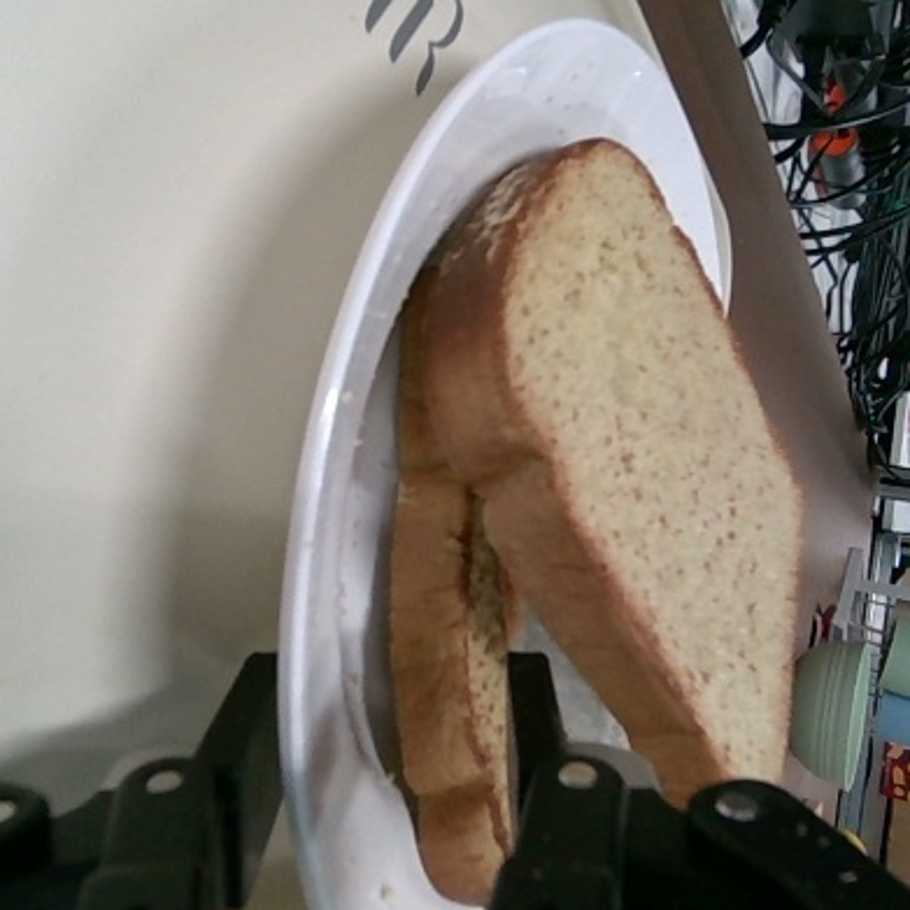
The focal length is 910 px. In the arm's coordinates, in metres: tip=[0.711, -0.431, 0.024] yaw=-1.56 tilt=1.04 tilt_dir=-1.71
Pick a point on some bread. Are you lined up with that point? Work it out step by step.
Bread: at (450, 655)
Spot straight below the gripper: (351, 686)
Error right in the picture: about 0.013 m
Error up in the picture: about 0.004 m
Picture right, in the arm's axes = (cos(yaw), sin(yaw)) = (cos(-1.56), sin(-1.56)) = (0.011, -1.000)
Picture up, in the arm's axes = (-sin(yaw), cos(yaw)) = (1.000, 0.011)
Move = error right * picture right + error up * picture up = 0.013 * (0.011, -1.000) + 0.004 * (1.000, 0.011) = (0.004, -0.013) m
Goal = tip + move = (0.711, -0.431) + (0.004, -0.013) = (0.715, -0.444) m
Distance to move = sqrt(0.004^2 + (-0.013)^2) = 0.014 m
Lined up (within 0.02 m)? 0.014 < 0.02, so yes
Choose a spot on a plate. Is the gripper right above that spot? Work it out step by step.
Plate: at (569, 82)
Spot straight below the gripper: (351, 686)
Error right in the picture: about 0.065 m
Error up in the picture: about 0.112 m
Picture right, in the arm's axes = (cos(yaw), sin(yaw)) = (cos(-1.56), sin(-1.56)) = (0.011, -1.000)
Picture up, in the arm's axes = (-sin(yaw), cos(yaw)) = (1.000, 0.011)
Move = error right * picture right + error up * picture up = 0.065 * (0.011, -1.000) + 0.112 * (1.000, 0.011) = (0.113, -0.064) m
Goal = tip + move = (0.711, -0.431) + (0.113, -0.064) = (0.824, -0.495) m
Distance to move = sqrt(0.113^2 + (-0.064)^2) = 0.130 m
Lined up (within 0.02 m)? 0.130 >= 0.02, so no
